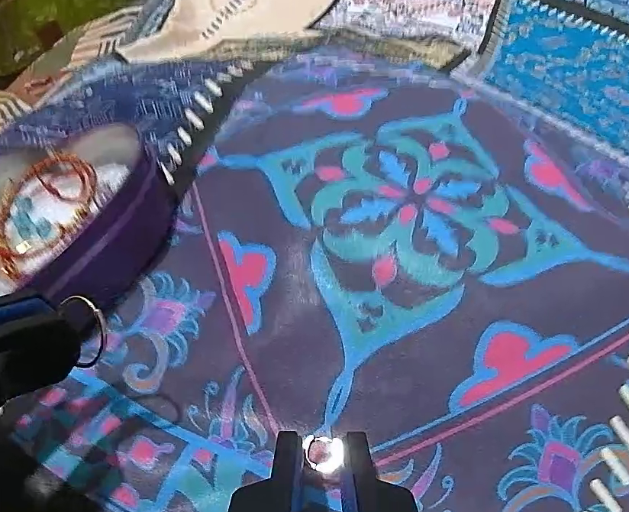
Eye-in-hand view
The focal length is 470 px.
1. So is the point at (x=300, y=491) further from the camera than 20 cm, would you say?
no
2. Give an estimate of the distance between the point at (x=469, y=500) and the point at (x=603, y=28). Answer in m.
0.510 m
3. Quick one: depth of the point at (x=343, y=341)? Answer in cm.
14.0 cm
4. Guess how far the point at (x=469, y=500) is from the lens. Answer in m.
0.115 m
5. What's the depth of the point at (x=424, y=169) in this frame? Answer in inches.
6.7 in
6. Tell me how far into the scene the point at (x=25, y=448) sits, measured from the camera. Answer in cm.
12.6 cm
